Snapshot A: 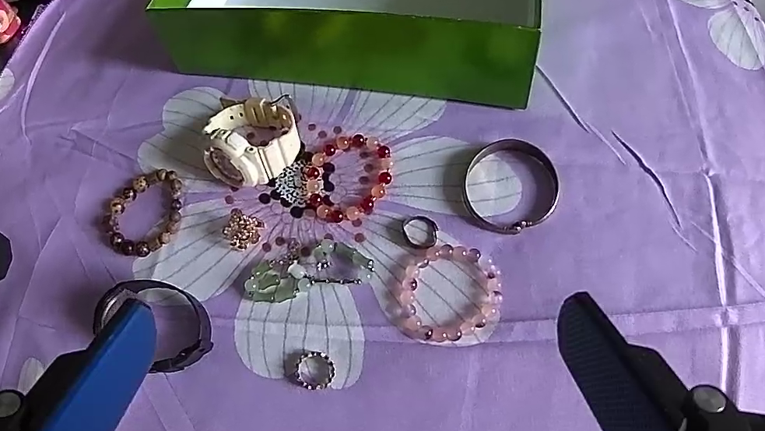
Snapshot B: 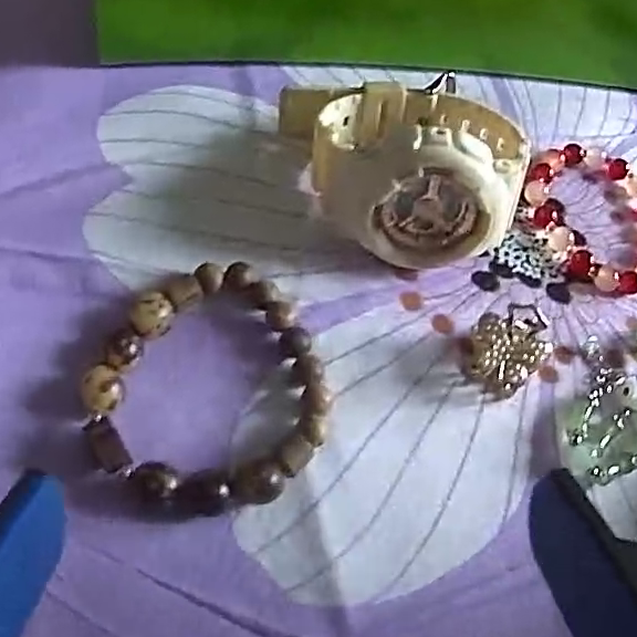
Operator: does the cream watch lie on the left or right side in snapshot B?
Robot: Right.
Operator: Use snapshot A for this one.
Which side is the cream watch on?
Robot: Left.
